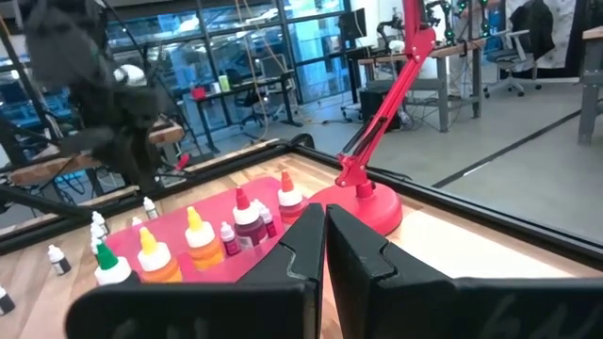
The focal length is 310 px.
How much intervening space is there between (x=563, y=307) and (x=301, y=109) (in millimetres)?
4697

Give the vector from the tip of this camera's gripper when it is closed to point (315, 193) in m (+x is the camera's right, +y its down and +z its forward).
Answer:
(0.016, 0.028, 0.465)

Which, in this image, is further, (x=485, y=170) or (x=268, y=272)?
(x=485, y=170)

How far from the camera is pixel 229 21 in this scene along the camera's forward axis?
156.10 inches

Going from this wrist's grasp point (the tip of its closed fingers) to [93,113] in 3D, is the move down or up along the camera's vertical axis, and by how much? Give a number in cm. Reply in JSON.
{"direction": "up", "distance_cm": 9.1}

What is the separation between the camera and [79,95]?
0.389 meters

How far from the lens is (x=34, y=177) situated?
1180 millimetres

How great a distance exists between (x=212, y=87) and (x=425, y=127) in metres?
2.594

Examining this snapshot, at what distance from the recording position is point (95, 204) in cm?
71.7

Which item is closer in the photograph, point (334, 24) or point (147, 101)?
point (147, 101)

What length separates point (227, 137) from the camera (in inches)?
164.99

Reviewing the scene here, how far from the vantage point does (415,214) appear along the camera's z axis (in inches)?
17.79

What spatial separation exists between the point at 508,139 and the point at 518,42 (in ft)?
6.108

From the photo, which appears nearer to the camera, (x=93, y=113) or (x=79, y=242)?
(x=93, y=113)

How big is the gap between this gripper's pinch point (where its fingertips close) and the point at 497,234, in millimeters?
356

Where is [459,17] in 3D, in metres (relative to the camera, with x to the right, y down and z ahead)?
(1.617, -1.544, 3.106)

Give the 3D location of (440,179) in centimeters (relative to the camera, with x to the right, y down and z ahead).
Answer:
(100.7, 7.7, 221.0)

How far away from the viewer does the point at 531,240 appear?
0.351m

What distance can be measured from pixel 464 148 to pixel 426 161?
0.387 meters

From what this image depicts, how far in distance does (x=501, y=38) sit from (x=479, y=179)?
8.809 ft

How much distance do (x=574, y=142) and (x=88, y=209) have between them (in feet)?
9.959

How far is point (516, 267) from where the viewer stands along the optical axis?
1.041 ft

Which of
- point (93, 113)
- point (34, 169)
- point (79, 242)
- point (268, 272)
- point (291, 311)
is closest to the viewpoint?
point (291, 311)

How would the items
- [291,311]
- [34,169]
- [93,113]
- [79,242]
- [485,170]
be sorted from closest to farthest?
[291,311], [93,113], [79,242], [34,169], [485,170]

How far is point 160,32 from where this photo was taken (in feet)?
12.358

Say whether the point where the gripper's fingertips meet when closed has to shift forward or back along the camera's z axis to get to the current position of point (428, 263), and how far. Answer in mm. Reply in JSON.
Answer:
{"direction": "forward", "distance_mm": 238}

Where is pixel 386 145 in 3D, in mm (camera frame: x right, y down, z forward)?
(878, -237, 3145)
